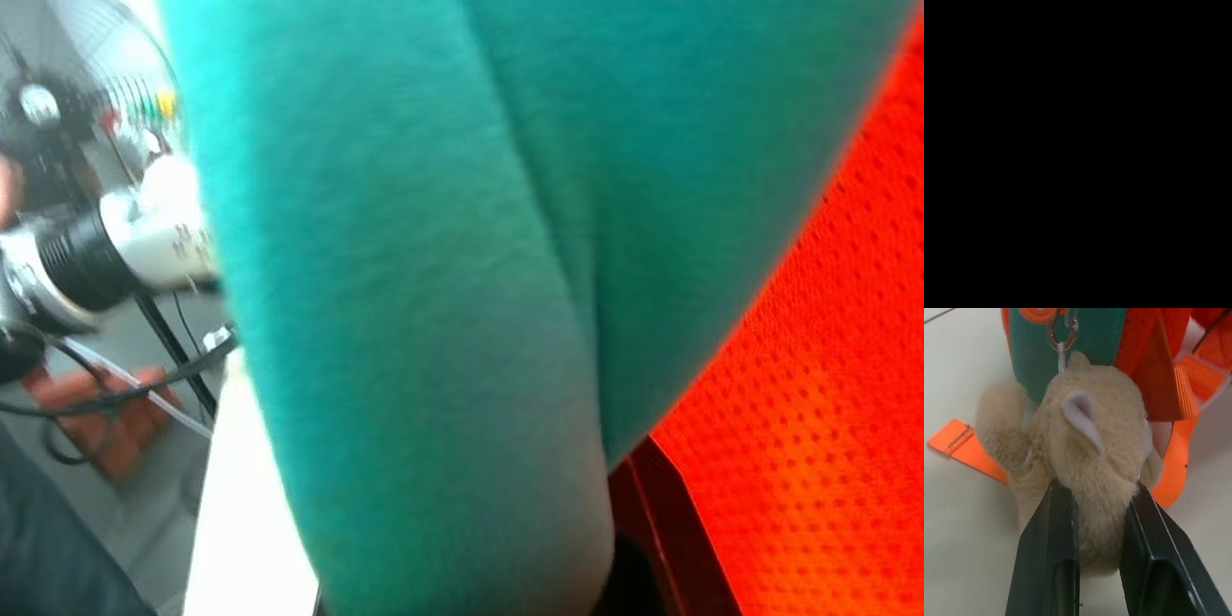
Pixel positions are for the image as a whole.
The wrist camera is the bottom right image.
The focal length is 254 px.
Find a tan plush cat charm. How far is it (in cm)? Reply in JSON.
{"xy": [1082, 456], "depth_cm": 7.4}
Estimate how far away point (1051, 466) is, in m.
0.08
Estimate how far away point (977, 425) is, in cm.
9.7
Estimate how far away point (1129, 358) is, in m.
0.10
